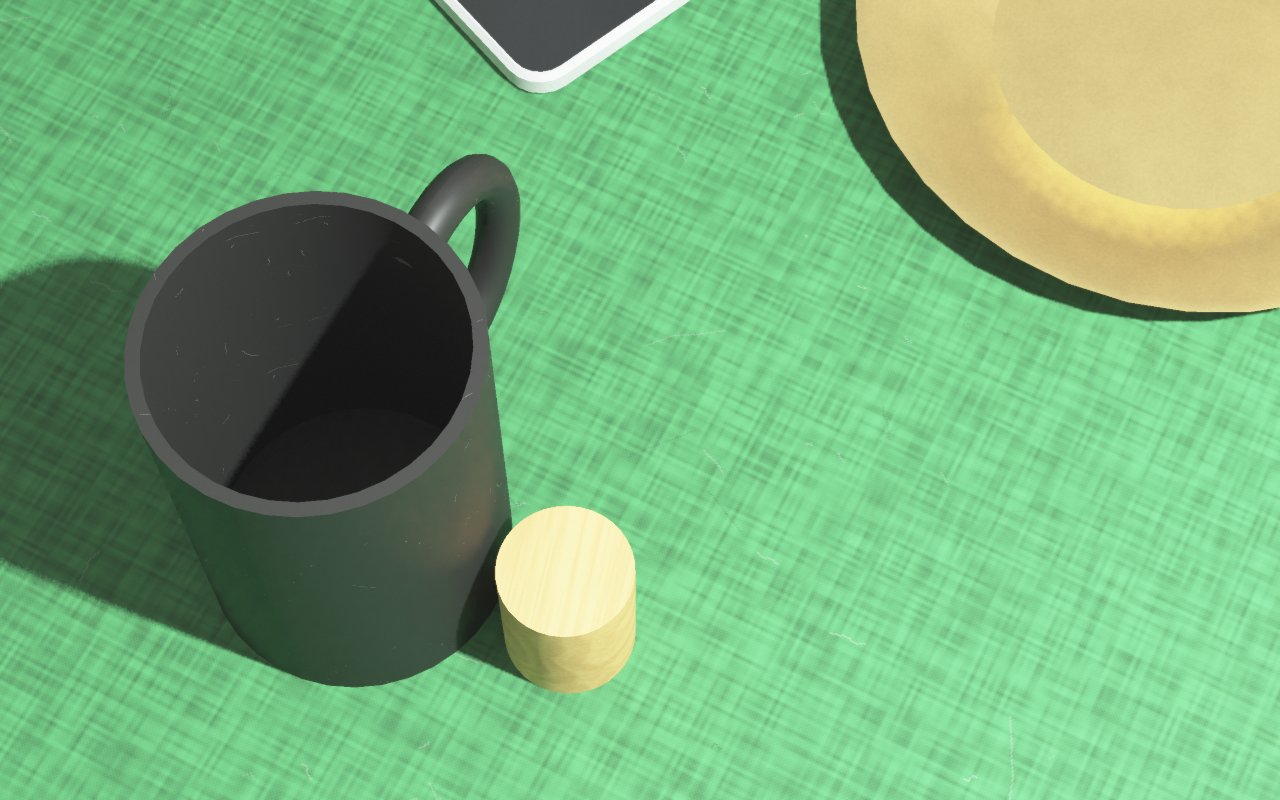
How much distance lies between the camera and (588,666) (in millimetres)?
520

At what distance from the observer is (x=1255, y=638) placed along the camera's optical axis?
0.54 meters

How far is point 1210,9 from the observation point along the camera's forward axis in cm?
60.7

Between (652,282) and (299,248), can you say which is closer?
(299,248)

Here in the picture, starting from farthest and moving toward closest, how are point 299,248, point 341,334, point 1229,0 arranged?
point 1229,0 → point 341,334 → point 299,248

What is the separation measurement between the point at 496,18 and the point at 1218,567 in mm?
222

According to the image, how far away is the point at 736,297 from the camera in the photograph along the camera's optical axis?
0.58m

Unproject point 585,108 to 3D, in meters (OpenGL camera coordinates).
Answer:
(-0.014, 0.073, -0.600)

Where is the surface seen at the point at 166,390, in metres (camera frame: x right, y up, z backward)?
(-0.096, 0.002, -0.484)

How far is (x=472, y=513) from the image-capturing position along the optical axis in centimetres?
48.7

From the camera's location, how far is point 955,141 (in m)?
0.58

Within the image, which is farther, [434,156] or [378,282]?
[434,156]

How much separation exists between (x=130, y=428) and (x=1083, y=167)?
0.24 meters

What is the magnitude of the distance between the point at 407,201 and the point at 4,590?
134 millimetres

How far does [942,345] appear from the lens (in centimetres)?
57.1

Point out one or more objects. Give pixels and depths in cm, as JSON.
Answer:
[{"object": "cylinder", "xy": [567, 598], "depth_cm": 50.4}]

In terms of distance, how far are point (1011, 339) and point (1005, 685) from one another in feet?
0.28

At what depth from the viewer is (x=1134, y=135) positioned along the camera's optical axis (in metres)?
0.59
